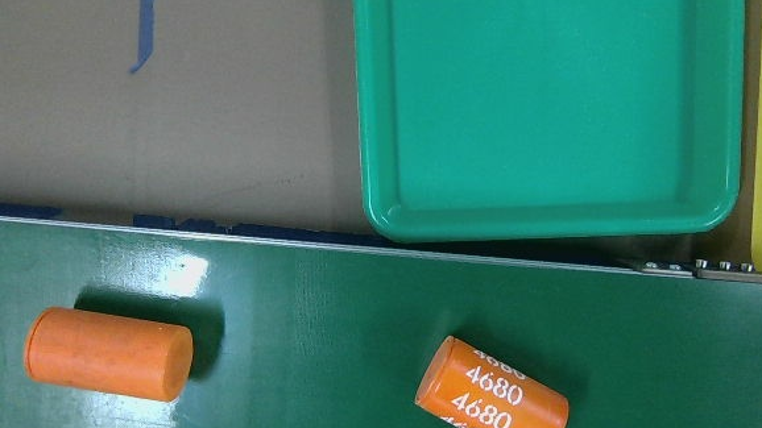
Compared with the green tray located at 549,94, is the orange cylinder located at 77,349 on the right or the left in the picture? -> left
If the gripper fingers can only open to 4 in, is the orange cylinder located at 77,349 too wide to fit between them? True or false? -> false
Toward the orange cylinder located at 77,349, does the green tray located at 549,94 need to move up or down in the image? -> down
